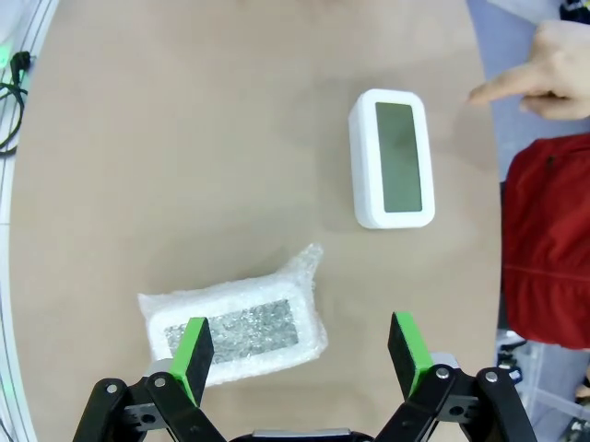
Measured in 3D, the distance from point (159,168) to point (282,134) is 13 cm.
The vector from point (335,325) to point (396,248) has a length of 11 cm.
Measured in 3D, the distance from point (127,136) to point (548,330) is 68 cm.
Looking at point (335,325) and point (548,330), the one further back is point (548,330).
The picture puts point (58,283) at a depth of 29 cm.
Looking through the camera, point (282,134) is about 34 cm away.
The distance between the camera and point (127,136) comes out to 31 cm.
